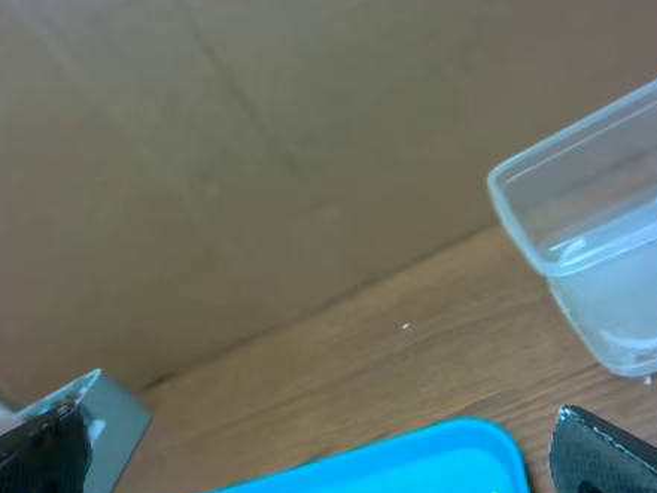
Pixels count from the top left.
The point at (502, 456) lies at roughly 12.5 in from the camera.
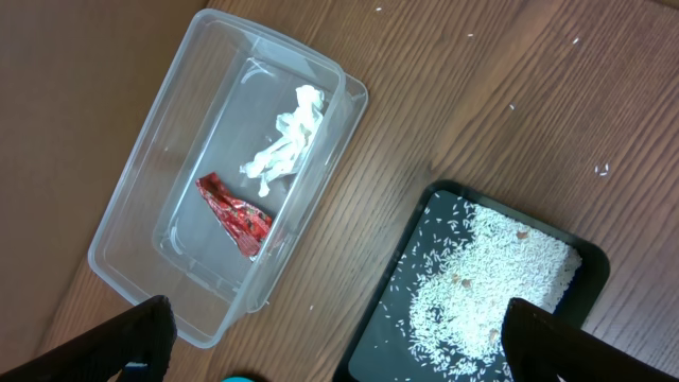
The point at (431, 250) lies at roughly 15.6 in from the camera.
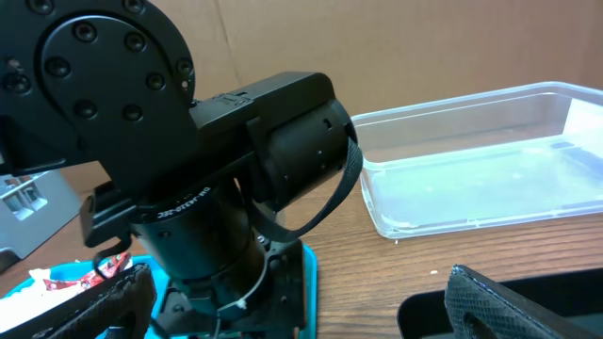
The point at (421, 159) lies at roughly 20.2 in from the camera.
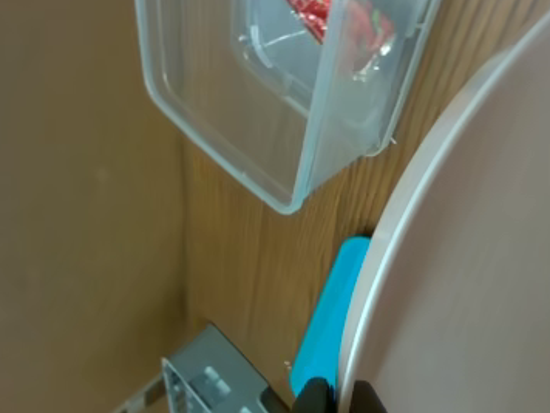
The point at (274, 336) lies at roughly 29.9 in from the camera.
